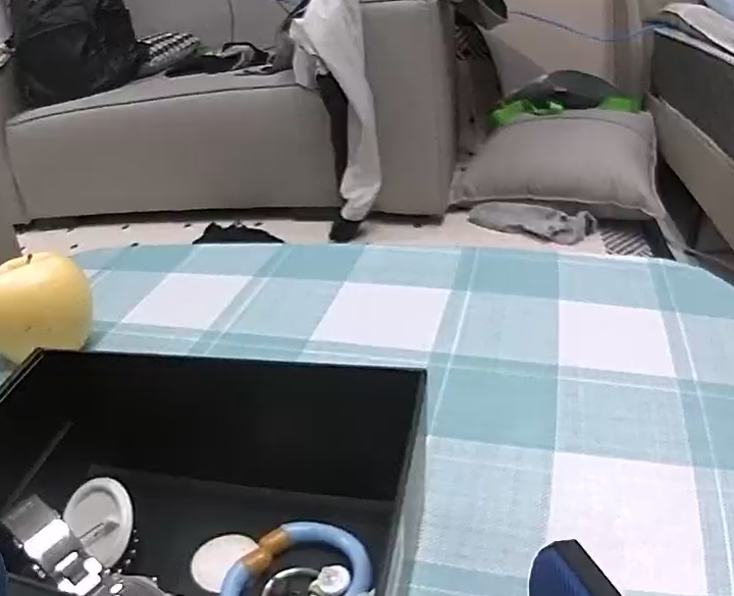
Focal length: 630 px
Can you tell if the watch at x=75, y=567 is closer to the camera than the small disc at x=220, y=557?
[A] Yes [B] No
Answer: [A]
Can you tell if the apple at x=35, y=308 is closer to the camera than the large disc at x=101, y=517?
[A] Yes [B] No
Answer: [B]
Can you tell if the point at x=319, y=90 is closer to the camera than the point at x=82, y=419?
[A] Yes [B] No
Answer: [B]
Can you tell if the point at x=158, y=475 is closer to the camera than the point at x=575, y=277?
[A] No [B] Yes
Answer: [B]
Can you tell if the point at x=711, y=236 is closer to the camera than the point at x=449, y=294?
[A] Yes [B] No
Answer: [B]
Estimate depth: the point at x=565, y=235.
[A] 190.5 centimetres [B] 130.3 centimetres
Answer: [B]
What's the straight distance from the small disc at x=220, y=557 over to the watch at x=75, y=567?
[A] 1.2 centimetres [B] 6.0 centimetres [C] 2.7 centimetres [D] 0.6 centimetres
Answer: [B]
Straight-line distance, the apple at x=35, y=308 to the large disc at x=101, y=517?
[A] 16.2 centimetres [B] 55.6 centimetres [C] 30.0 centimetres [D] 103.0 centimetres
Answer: [A]
